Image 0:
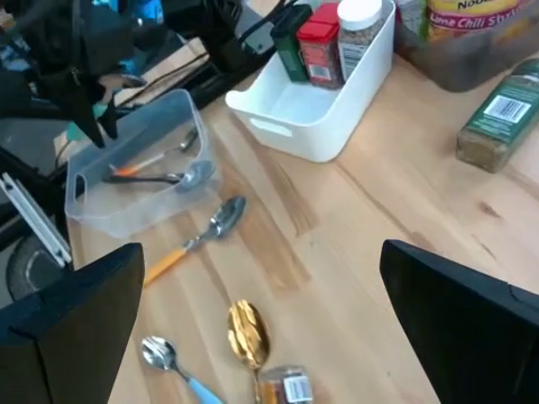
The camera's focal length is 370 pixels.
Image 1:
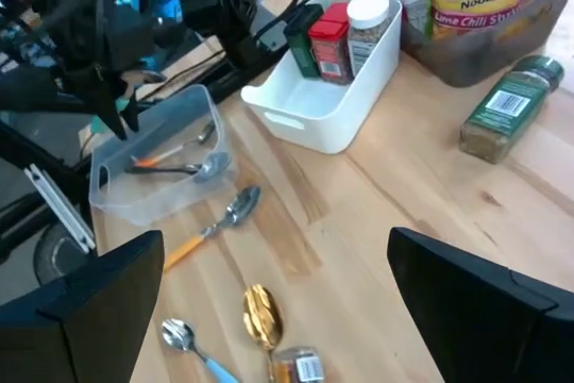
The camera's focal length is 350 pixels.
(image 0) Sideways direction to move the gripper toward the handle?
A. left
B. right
A.
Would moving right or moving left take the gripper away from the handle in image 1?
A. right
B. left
A.
